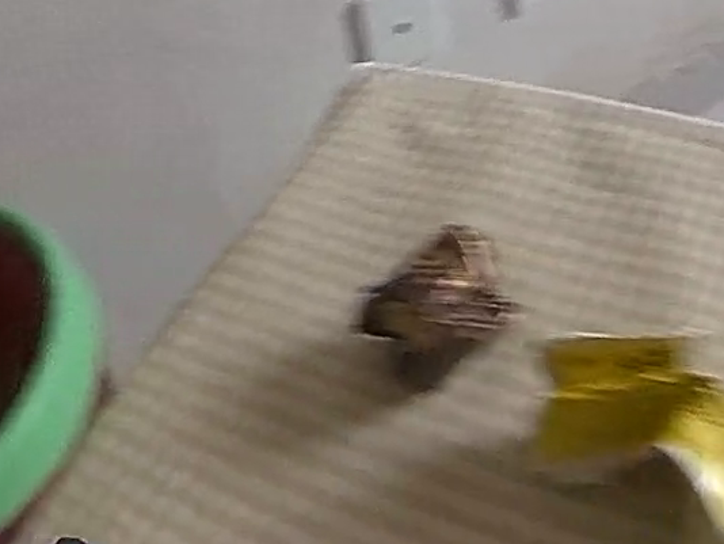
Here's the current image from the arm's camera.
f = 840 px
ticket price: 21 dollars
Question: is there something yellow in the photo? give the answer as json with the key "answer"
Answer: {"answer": "yes"}

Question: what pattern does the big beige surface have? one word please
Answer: striped

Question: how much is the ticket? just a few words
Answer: 21 dollars

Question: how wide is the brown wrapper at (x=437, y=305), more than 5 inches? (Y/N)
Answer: N

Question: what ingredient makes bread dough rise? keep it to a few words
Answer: yeast

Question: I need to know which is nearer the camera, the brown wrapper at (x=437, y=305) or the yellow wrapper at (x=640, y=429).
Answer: yellow wrapper

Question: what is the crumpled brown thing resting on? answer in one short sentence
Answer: it's resting on a beige surface.

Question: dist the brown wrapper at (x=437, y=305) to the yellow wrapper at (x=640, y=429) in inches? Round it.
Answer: 4

